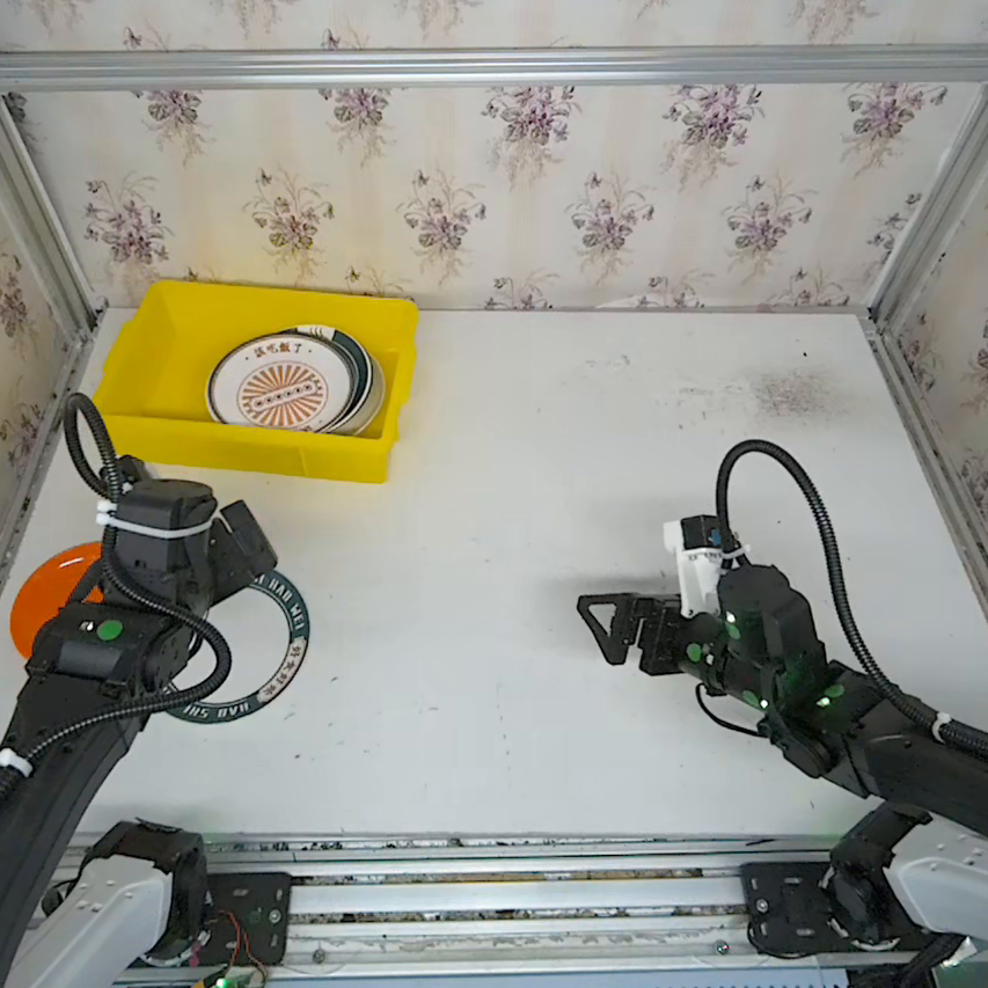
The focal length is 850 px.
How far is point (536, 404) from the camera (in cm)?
112.8
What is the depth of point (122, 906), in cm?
58.2
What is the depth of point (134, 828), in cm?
67.7
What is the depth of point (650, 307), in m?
1.285
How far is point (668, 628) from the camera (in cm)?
75.7
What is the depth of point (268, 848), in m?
0.805
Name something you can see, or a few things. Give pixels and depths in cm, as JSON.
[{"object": "green red ringed plate", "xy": [364, 403], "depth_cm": 106.7}, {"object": "orange sunburst pattern plate", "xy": [286, 381], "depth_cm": 108.0}, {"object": "aluminium base rail", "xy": [562, 892], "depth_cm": 76.8}]
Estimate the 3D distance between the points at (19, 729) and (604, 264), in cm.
96.3
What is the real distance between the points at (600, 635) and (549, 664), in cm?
14.9
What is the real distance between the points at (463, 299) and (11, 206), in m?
0.613
